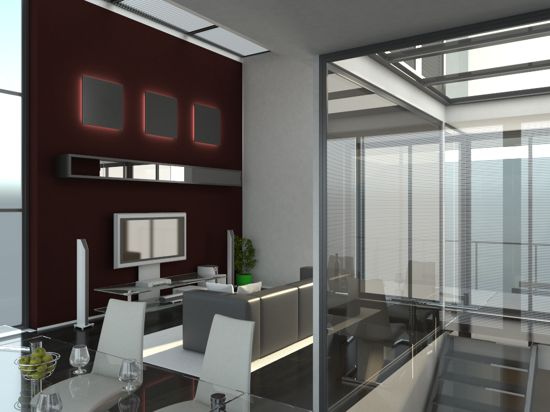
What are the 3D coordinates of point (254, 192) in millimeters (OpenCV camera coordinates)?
(-400, -261, 9457)

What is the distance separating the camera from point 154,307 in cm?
690

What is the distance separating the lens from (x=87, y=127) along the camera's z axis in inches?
265

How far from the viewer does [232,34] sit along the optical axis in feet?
27.2

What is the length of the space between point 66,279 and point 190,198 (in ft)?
8.60

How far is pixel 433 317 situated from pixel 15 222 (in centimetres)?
536

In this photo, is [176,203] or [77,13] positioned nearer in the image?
[77,13]

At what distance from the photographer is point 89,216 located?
6760 mm

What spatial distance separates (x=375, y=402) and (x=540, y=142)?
194cm

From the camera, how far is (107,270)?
7005 millimetres

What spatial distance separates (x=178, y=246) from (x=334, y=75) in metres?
5.21

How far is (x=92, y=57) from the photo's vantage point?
268 inches

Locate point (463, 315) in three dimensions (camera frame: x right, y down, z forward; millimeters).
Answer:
(1146, 667, 2892)

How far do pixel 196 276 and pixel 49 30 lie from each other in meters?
4.23

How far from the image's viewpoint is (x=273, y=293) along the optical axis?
5164 millimetres

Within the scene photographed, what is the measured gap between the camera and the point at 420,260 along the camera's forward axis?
3.04 metres

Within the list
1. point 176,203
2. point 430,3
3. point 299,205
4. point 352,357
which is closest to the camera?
point 430,3

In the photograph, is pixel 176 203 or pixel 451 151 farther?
pixel 176 203

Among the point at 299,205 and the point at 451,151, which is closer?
the point at 451,151

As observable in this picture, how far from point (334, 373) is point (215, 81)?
6.78m

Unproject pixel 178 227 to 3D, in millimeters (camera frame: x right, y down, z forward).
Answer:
(-1608, 352, 7900)

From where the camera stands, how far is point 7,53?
6.04 meters

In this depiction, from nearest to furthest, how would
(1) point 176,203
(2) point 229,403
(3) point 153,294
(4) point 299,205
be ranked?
(2) point 229,403 < (3) point 153,294 < (1) point 176,203 < (4) point 299,205
